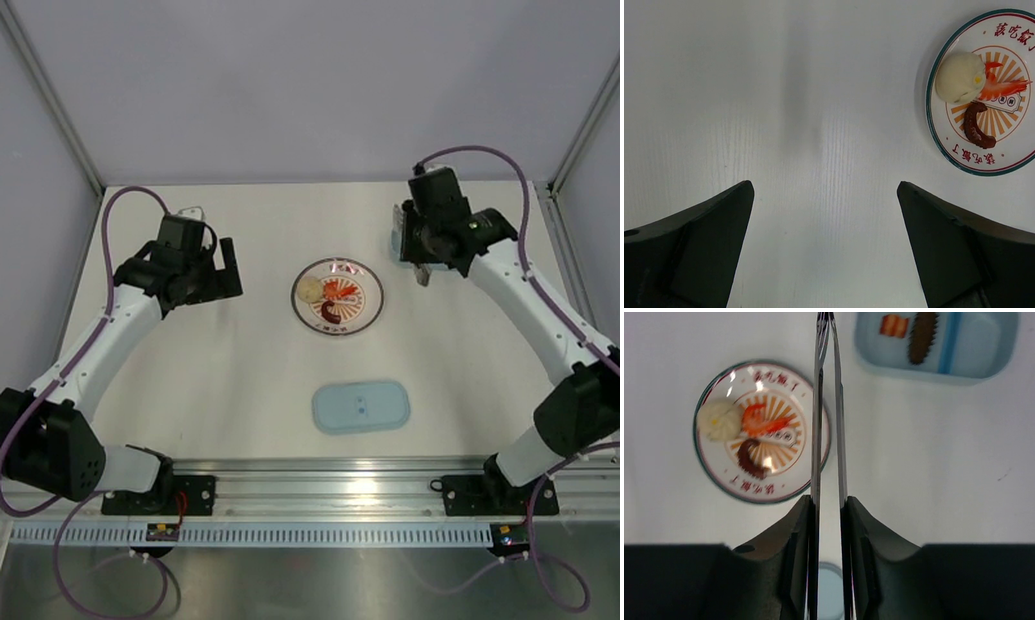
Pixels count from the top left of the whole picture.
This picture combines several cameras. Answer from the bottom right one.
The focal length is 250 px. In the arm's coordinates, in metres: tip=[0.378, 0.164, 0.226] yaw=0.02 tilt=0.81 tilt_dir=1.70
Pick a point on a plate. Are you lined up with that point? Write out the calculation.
Plate: at (710, 466)
Where the gripper would land if lowered vertically: (848, 472)
Error right in the image ≈ -0.199 m
Error up in the image ≈ 0.010 m
Image right, in the arm's axes = (cos(yaw), sin(yaw)) = (cos(0.02), sin(0.02)) = (1.000, 0.020)
Image up, in the arm's axes = (-sin(yaw), cos(yaw)) = (-0.020, 1.000)
Move = error right × image right + error up × image up = -0.199 × (1.000, 0.020) + 0.010 × (-0.020, 1.000) = (-0.199, 0.006) m
New position = tip + move = (0.378, 0.164) + (-0.199, 0.006) = (0.179, 0.170) m
Length of the move = √((-0.199)² + 0.006²) = 0.199 m
Lined up (within 0.02 m)? 0.199 ≥ 0.02, so no
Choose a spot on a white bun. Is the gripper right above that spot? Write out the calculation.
White bun: at (719, 419)
Where the gripper would land if lowered vertically: (848, 472)
Error right in the image ≈ -0.167 m
Error up in the image ≈ 0.072 m
Image right, in the arm's axes = (cos(yaw), sin(yaw)) = (cos(0.02), sin(0.02)) = (1.000, 0.020)
Image up, in the arm's axes = (-sin(yaw), cos(yaw)) = (-0.020, 1.000)
Move = error right × image right + error up × image up = -0.167 × (1.000, 0.020) + 0.072 × (-0.020, 1.000) = (-0.168, 0.069) m
New position = tip + move = (0.378, 0.164) + (-0.168, 0.069) = (0.210, 0.233) m
Length of the move = √((-0.168)² + 0.069²) = 0.182 m
Lined up (within 0.02 m)? 0.182 ≥ 0.02, so no
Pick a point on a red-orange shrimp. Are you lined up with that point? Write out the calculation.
Red-orange shrimp: at (762, 421)
Where the gripper would land if lowered vertically: (848, 472)
Error right in the image ≈ -0.122 m
Error up in the image ≈ 0.073 m
Image right, in the arm's axes = (cos(yaw), sin(yaw)) = (cos(0.02), sin(0.02)) = (1.000, 0.020)
Image up, in the arm's axes = (-sin(yaw), cos(yaw)) = (-0.020, 1.000)
Move = error right × image right + error up × image up = -0.122 × (1.000, 0.020) + 0.073 × (-0.020, 1.000) = (-0.123, 0.071) m
New position = tip + move = (0.378, 0.164) + (-0.123, 0.071) = (0.255, 0.235) m
Length of the move = √((-0.123)² + 0.071²) = 0.142 m
Lined up (within 0.02 m)? 0.142 ≥ 0.02, so no
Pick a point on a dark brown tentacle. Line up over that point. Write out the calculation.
Dark brown tentacle: at (746, 459)
Where the gripper would land if lowered vertically: (848, 472)
Error right in the image ≈ -0.149 m
Error up in the image ≈ 0.019 m
Image right, in the arm's axes = (cos(yaw), sin(yaw)) = (cos(0.02), sin(0.02)) = (1.000, 0.020)
Image up, in the arm's axes = (-sin(yaw), cos(yaw)) = (-0.020, 1.000)
Move = error right × image right + error up × image up = -0.149 × (1.000, 0.020) + 0.019 × (-0.020, 1.000) = (-0.149, 0.016) m
New position = tip + move = (0.378, 0.164) + (-0.149, 0.016) = (0.229, 0.180) m
Length of the move = √((-0.149)² + 0.016²) = 0.150 m
Already lined up (within 0.02 m)? 0.150 ≥ 0.02, so no
